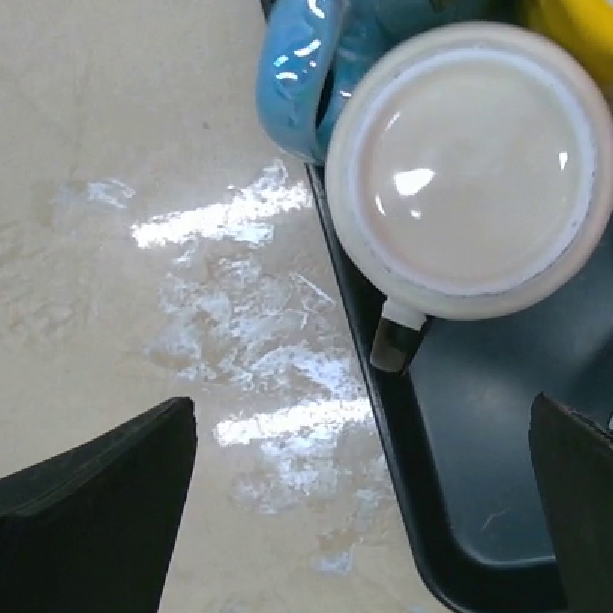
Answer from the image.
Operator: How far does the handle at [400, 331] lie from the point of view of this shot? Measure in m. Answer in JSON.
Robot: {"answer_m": 0.193}
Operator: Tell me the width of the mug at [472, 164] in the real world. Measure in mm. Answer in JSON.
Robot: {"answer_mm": 81}
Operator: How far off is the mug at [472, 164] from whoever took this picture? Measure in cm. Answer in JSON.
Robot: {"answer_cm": 16.5}
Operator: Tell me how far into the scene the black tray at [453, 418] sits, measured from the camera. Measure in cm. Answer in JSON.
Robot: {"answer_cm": 27.0}
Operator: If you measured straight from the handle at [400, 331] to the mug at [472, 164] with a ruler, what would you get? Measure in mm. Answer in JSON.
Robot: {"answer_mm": 57}
